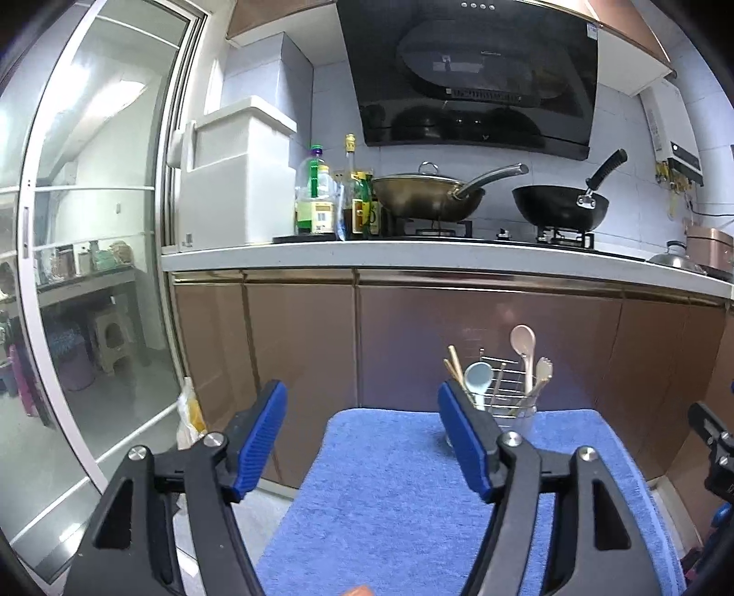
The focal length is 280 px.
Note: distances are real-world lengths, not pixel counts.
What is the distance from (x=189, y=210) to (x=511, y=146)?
1057 mm

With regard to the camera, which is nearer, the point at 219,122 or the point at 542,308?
the point at 542,308

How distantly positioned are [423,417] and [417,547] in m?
0.291

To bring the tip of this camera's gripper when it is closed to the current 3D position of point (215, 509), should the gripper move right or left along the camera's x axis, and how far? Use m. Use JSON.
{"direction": "left", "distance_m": 0.035}

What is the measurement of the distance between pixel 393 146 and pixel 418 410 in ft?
2.986

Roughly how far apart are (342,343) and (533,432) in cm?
42.1

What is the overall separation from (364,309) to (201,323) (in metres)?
0.435

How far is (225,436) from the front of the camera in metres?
0.075

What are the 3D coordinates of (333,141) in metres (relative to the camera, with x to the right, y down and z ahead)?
(-0.121, -0.669, 0.984)

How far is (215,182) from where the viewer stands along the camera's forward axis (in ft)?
1.760

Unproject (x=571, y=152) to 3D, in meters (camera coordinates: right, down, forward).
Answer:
(0.784, -0.588, 0.720)

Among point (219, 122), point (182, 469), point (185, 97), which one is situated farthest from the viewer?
point (185, 97)

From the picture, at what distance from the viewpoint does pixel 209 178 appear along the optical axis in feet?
1.764

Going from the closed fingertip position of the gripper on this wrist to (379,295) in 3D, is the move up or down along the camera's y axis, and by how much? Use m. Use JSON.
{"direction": "up", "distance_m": 0.059}

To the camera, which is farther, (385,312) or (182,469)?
(385,312)

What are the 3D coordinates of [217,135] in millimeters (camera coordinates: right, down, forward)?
(-354, -422, 522)

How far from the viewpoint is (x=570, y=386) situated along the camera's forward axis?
460 mm

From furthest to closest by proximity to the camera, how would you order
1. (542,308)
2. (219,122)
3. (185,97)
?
1. (185,97)
2. (219,122)
3. (542,308)

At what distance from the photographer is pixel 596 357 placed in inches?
16.97

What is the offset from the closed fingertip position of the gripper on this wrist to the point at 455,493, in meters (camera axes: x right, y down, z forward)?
(0.136, 0.235, 0.202)

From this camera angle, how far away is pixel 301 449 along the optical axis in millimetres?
664

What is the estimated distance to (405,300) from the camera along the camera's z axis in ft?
1.645

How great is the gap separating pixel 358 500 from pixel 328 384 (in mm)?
284

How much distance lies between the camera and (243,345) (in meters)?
0.619

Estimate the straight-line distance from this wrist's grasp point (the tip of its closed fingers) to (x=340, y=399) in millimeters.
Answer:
490

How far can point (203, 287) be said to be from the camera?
610mm

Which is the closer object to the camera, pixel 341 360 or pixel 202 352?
pixel 341 360
